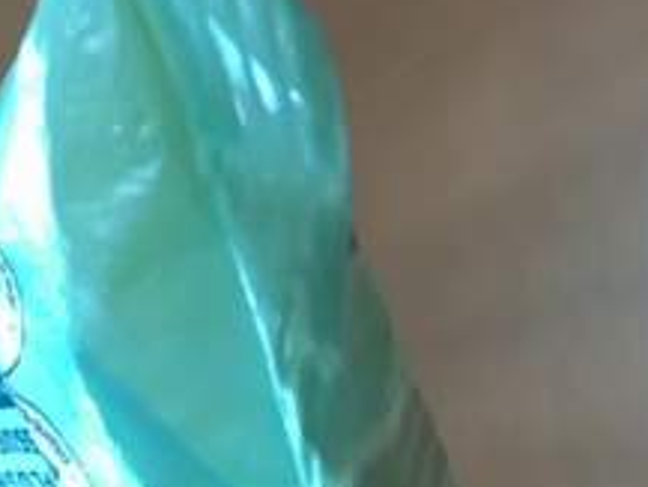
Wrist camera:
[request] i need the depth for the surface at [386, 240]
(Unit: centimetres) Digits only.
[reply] 38.5
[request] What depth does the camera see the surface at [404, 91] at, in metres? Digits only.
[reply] 0.376
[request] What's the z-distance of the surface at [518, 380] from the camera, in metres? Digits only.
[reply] 0.305
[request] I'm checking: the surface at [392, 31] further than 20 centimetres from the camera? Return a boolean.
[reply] true
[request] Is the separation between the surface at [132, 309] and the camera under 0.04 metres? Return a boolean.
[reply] false
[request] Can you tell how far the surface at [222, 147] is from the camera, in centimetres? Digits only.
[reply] 7.7
